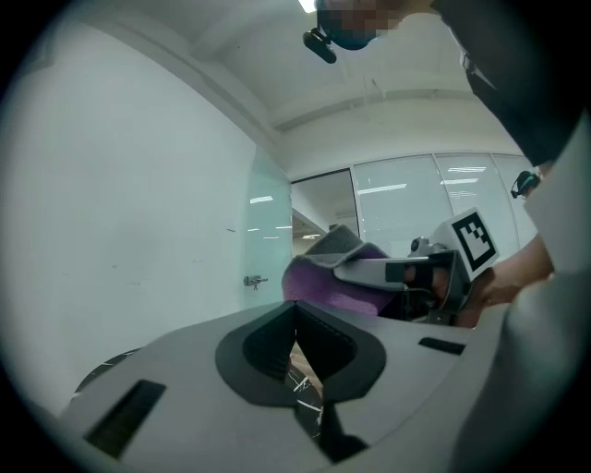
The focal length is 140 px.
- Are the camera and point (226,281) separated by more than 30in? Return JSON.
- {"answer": true}
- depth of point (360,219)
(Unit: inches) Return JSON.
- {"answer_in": 59}
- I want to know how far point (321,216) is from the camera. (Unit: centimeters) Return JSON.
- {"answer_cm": 278}
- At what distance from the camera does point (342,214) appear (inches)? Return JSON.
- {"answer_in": 104}
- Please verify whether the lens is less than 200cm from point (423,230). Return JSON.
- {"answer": true}
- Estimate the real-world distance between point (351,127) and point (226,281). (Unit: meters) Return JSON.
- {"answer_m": 2.38}
